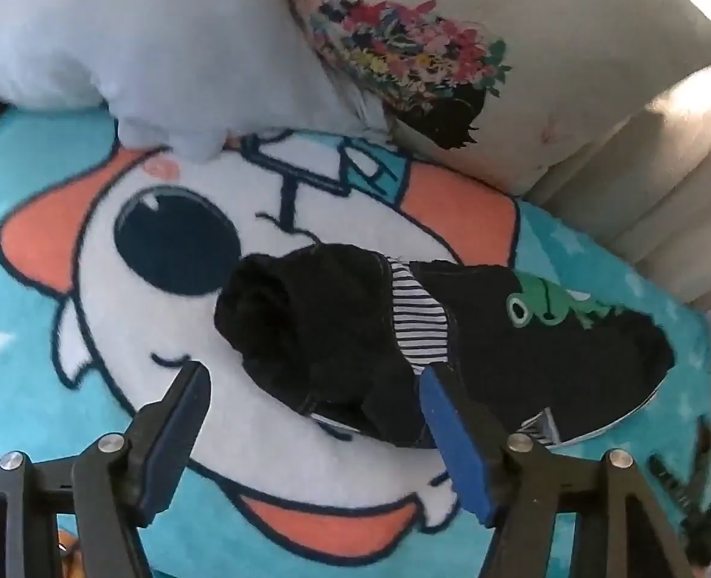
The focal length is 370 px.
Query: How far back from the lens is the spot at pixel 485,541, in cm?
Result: 22.3cm.
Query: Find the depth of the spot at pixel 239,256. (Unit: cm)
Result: 26.3cm.
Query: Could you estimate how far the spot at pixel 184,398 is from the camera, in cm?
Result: 8.9cm.
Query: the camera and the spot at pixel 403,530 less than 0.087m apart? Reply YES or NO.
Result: NO.
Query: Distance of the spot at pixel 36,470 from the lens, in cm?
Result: 5.6cm.
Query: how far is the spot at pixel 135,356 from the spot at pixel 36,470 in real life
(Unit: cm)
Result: 16.4cm.
